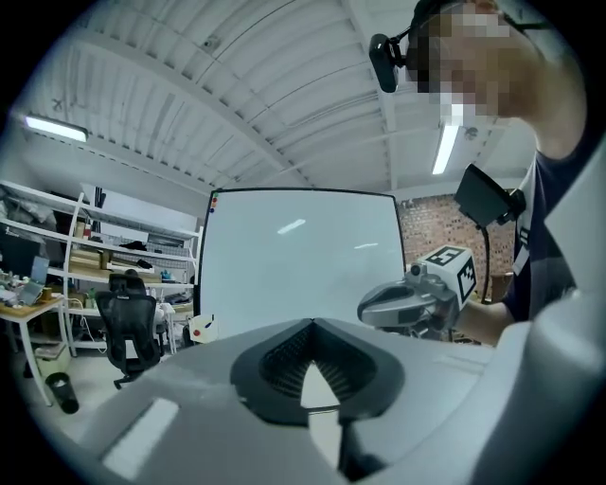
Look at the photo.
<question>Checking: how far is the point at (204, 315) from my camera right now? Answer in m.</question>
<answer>0.61 metres</answer>
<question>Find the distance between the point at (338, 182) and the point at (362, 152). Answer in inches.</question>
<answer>32 inches</answer>
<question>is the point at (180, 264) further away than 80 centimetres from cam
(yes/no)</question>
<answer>yes</answer>
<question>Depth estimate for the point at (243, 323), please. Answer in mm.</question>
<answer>639 millimetres</answer>
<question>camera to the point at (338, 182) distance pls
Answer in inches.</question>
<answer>102 inches</answer>
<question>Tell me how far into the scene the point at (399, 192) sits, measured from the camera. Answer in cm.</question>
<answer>227 centimetres</answer>
